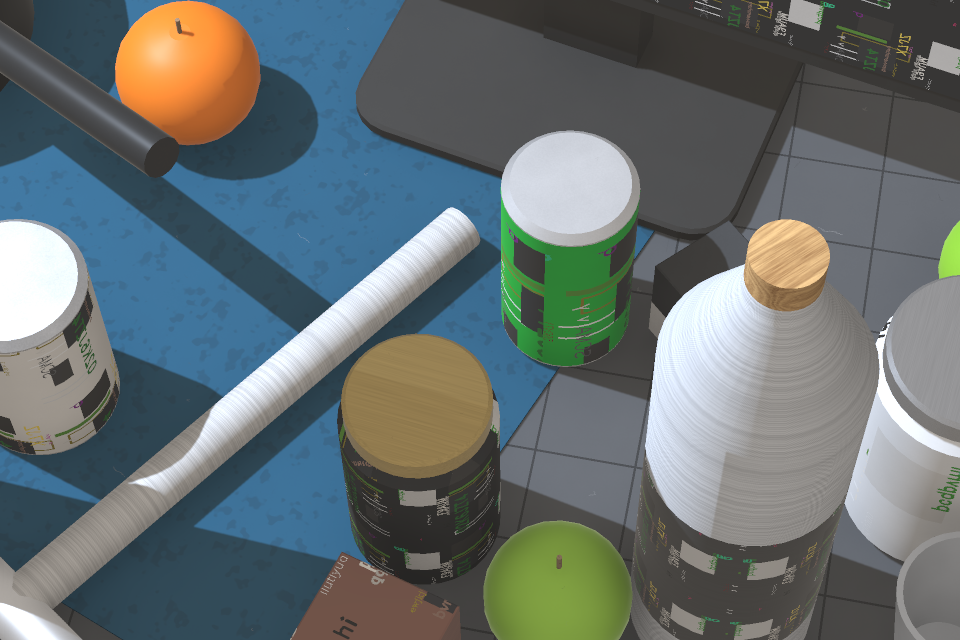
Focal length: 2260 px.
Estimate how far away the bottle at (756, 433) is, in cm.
90.2
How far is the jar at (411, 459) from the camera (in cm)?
102.2
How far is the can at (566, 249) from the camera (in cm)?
108.8
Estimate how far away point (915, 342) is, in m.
1.00
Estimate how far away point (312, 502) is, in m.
1.12
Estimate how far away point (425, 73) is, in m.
1.24
